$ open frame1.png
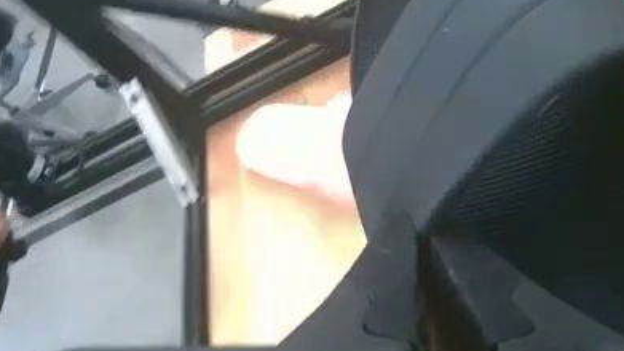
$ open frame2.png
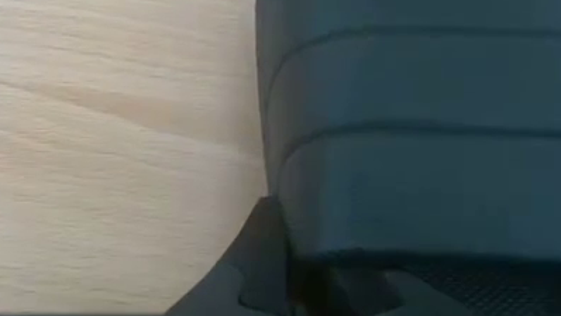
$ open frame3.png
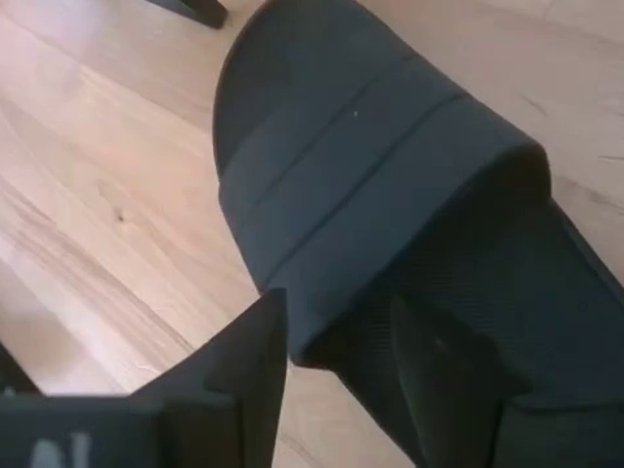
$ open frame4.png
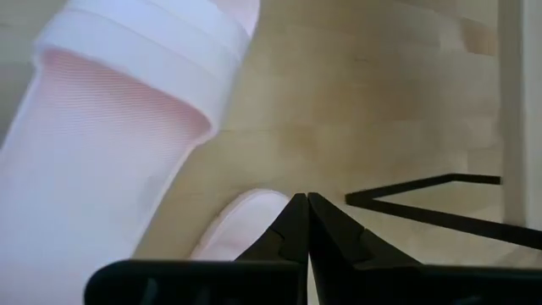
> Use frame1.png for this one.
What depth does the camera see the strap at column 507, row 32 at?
~0.100 m
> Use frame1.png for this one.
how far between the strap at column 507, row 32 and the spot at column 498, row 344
~0.065 m
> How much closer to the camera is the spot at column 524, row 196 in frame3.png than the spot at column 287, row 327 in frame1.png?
0.354 m
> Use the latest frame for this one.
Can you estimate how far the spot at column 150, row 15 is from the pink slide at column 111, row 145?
~0.083 m
